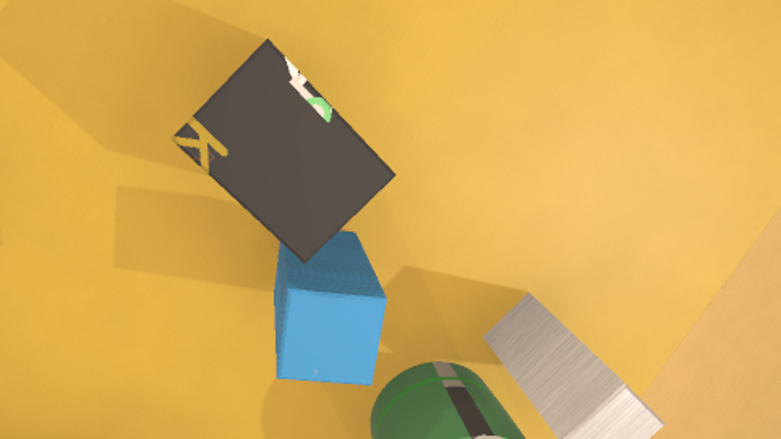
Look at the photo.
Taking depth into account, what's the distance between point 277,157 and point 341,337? 4.6 centimeters
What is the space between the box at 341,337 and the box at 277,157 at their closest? 0.8 centimeters
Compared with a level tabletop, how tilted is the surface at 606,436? 0°
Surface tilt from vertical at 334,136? 90°
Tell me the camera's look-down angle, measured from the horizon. 73°
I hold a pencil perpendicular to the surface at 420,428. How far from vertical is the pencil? 89°
